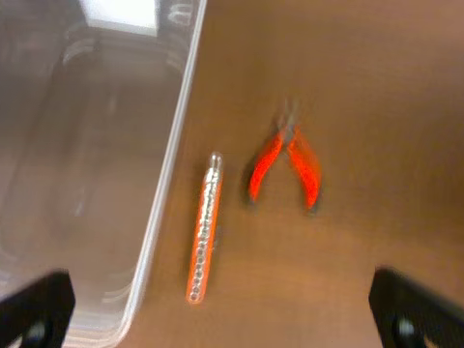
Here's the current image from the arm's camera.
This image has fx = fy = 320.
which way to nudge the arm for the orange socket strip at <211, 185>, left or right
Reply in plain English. To line up with the orange socket strip at <211, 185>, the gripper must shift left.
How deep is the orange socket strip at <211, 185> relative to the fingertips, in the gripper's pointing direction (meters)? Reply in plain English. The remaining forward travel before the fingers are even with the orange socket strip at <211, 185> is 0.200 meters.
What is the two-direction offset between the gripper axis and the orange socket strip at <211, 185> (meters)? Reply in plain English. Aligning the claw with the orange socket strip at <211, 185> in the gripper frame takes 0.012 meters left and 0.072 meters down.
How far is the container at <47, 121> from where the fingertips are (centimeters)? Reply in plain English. From the end effector fingertips to the container at <47, 121> it is 32.4 centimeters.
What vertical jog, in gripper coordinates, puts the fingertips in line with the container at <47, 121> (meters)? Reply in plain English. The gripper's vertical error to the container at <47, 121>, expressed in its own frame, is 0.025 meters down.
